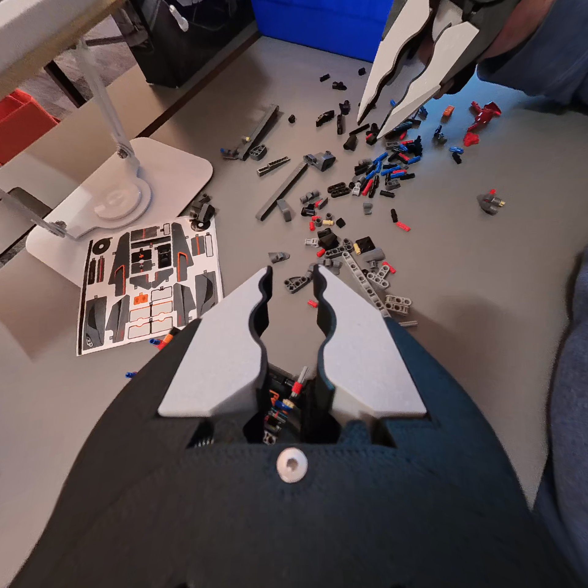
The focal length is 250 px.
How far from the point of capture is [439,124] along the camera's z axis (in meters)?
0.33

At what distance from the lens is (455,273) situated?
0.826 ft

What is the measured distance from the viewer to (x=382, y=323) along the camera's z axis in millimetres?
91

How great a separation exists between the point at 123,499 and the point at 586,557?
0.28 m

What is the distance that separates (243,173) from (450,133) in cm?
27.9

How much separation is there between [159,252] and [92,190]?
16.0cm

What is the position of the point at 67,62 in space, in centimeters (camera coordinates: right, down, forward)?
(-179.0, -183.6, 195.2)

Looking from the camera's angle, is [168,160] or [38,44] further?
[168,160]

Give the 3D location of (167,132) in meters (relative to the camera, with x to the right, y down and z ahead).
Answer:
(-0.195, -0.250, 0.382)

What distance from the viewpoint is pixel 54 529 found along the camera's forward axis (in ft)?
0.14

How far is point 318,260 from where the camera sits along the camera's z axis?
10.41 inches

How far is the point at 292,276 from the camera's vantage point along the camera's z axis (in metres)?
0.27

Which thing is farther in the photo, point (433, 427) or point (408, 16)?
point (408, 16)

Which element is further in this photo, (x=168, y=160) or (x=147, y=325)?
(x=168, y=160)

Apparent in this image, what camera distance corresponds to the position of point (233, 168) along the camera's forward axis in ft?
1.11

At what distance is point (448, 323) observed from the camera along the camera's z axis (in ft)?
0.77

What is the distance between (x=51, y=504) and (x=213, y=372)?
27.5 cm

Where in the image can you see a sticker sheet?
[149, 283]
